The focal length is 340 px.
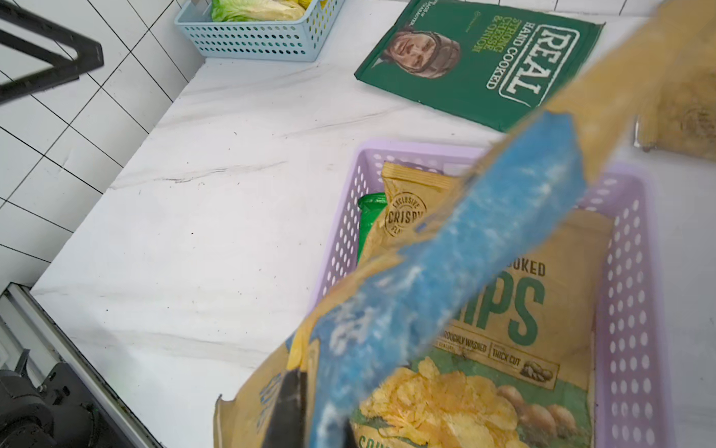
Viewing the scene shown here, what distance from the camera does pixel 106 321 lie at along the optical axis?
44.9 cm

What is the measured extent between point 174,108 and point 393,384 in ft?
1.940

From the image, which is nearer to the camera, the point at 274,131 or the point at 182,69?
the point at 274,131

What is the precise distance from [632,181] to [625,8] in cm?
33.3

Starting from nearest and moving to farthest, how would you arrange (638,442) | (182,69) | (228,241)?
(638,442)
(228,241)
(182,69)

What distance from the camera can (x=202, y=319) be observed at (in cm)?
42.8

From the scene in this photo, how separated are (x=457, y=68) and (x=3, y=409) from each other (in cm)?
62.5

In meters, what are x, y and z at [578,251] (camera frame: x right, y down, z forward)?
(0.192, 0.020, 0.339)

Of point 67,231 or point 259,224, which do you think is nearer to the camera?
point 259,224

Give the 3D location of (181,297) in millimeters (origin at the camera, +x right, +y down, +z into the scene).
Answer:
(-240, 93, 444)

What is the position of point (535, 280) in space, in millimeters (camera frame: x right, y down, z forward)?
(150, 43, 328)

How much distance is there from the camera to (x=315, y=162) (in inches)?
19.54

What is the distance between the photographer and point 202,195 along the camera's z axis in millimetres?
511

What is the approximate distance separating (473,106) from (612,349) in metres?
0.294

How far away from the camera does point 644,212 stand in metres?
0.314

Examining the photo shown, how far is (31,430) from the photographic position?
0.289 m

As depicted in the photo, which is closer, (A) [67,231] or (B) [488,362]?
(B) [488,362]

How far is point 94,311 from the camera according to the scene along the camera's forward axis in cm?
45.8

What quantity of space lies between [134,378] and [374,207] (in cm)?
35.7

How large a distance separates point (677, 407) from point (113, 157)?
0.788 m

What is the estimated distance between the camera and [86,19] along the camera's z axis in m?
0.475

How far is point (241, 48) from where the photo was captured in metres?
0.601

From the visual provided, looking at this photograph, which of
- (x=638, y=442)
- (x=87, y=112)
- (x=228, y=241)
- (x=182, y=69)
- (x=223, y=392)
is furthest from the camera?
(x=182, y=69)
